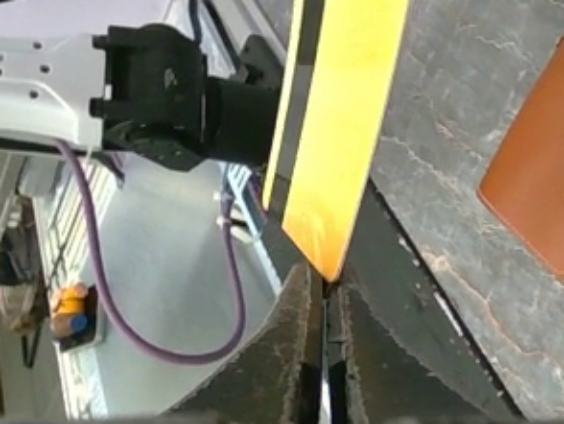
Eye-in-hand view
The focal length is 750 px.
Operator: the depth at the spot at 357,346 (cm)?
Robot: About 10.0 centimeters from the camera.
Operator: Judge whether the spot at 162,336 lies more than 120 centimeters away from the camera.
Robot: No
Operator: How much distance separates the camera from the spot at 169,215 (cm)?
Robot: Its depth is about 76.7 centimeters.
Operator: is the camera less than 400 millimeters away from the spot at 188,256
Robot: No
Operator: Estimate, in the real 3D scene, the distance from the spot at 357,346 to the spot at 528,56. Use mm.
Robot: It's about 328 millimeters.
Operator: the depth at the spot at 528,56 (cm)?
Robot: Approximately 38.8 centimeters.
